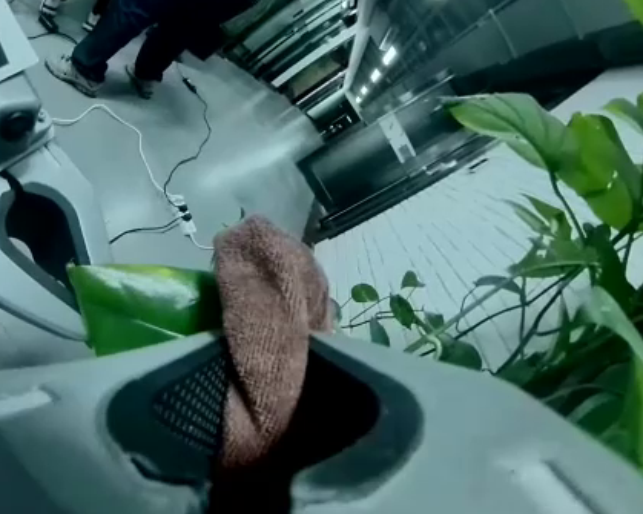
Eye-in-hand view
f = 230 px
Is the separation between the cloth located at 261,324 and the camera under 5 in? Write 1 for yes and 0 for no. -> 1
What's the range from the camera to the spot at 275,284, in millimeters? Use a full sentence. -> The spot at 275,284 has a depth from the camera of 85 mm.
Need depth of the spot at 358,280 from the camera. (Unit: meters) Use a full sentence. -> Along the camera's viewing axis, the spot at 358,280 is 1.159 m out.
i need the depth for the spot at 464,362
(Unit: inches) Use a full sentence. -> The spot at 464,362 sits 10.4 in from the camera.
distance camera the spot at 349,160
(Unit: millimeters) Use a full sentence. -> The spot at 349,160 appears at a camera distance of 2855 mm.
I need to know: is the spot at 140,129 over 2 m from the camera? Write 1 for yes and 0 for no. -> 0
